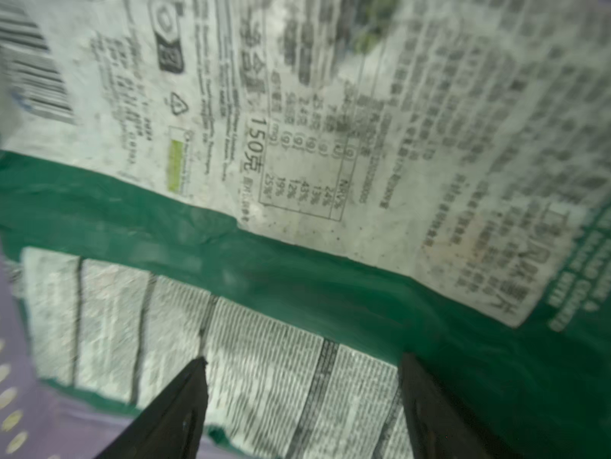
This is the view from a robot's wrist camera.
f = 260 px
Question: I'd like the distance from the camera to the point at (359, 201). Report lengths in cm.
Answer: 8.2 cm

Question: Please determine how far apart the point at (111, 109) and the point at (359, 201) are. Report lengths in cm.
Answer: 8.5 cm

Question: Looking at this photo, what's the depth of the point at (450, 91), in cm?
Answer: 6.3 cm

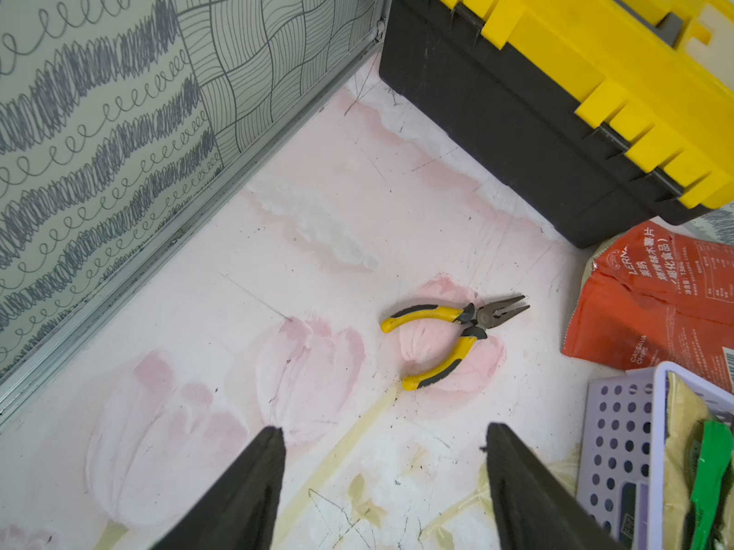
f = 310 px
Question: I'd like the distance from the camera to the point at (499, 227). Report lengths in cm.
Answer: 35.1 cm

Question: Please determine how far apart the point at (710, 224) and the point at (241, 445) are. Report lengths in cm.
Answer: 66.3 cm

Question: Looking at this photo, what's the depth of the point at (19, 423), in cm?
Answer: 22.8 cm

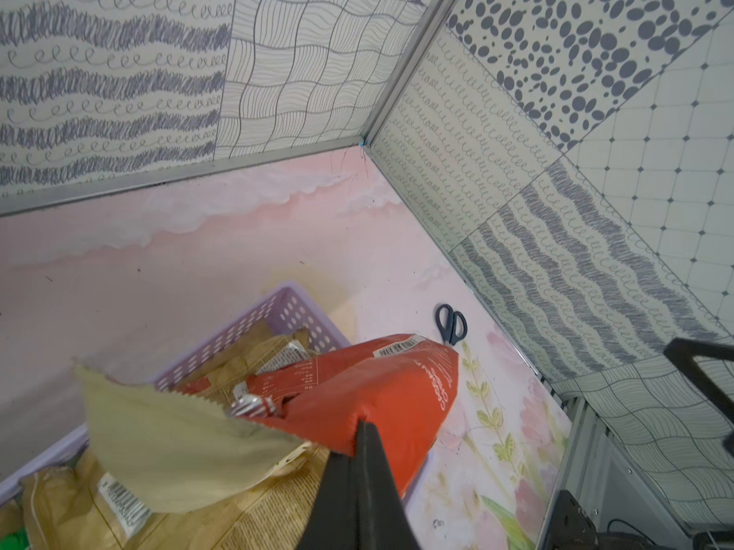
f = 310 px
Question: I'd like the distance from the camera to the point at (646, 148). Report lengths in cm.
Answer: 46.6 cm

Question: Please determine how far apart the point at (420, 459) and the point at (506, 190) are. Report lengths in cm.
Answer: 59.9 cm

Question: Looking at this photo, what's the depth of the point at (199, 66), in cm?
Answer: 37.6 cm

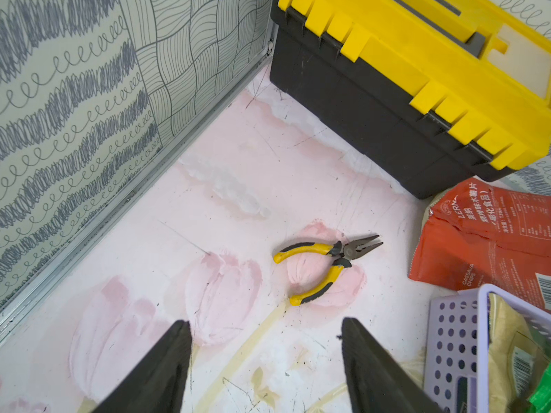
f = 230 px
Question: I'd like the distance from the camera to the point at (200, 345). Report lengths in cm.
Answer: 25.2 cm

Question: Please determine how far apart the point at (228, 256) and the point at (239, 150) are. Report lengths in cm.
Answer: 15.0 cm

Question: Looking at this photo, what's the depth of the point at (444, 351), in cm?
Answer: 27.9 cm

